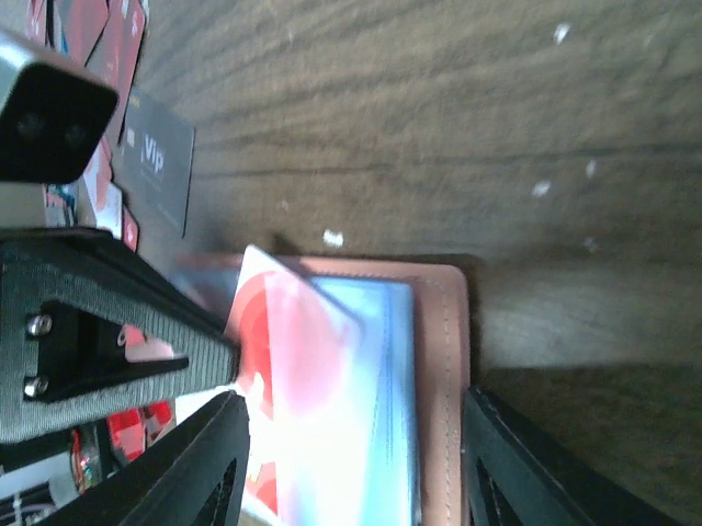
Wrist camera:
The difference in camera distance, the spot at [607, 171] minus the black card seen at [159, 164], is -14.0 centimetres.
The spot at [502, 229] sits 8.8 centimetres from the camera.
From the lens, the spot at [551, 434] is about 8.6 centimetres away.
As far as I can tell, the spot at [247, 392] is 15.0 centimetres from the camera.
